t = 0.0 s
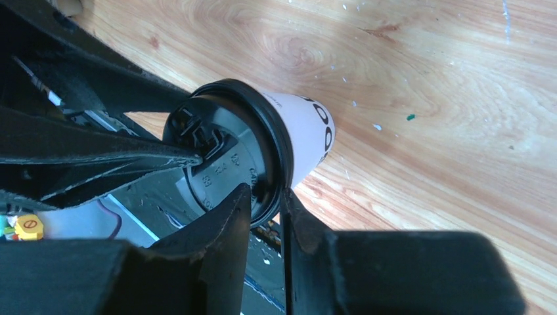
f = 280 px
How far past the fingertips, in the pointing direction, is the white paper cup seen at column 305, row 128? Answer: Roughly 4.7 cm.
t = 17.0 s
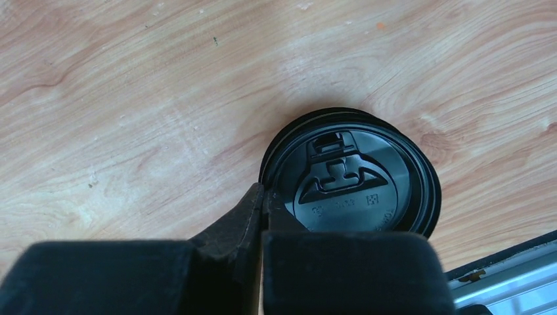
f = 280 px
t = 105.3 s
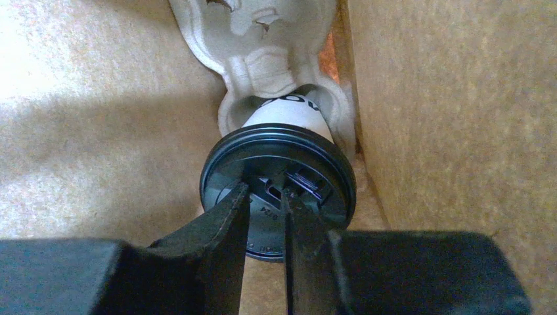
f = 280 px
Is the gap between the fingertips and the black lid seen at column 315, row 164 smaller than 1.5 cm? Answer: no
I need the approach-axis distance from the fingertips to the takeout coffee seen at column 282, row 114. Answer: It's 5.5 cm.
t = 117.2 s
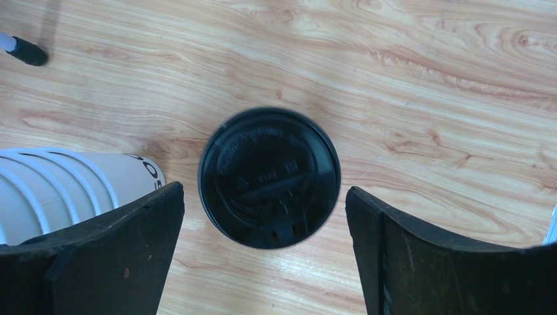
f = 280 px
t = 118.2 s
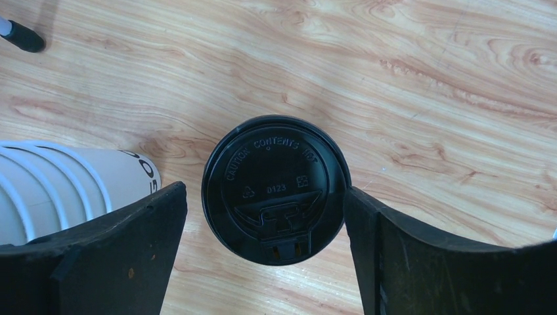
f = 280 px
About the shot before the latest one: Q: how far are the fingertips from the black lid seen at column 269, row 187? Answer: Approximately 1.5 cm.
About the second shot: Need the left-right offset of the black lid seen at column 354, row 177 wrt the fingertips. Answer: About 4.8 cm right.
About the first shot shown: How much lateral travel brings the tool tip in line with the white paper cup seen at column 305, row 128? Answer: 2.5 cm right.
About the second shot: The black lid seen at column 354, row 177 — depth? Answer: 15.0 cm or so.
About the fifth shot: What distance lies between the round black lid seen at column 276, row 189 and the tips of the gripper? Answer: Roughly 0.9 cm.
